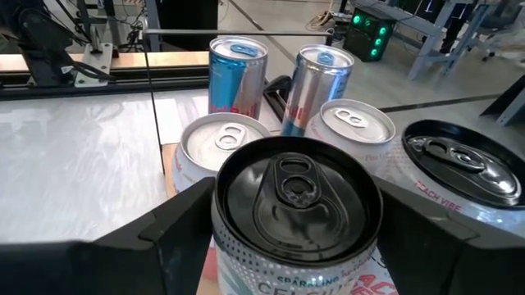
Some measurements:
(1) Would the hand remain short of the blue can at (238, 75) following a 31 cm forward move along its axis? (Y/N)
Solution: N
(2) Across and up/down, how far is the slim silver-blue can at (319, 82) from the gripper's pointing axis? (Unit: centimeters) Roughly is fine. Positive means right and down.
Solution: 4, -3
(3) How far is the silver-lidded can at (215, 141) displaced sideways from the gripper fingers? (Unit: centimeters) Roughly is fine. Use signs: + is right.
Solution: -4
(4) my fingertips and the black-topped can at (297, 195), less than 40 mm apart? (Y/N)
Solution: Y
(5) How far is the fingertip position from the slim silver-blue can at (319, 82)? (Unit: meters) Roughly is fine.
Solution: 0.15
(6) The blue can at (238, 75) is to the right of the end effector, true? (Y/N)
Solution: N
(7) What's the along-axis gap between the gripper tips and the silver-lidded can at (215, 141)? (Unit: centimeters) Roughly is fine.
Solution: 5
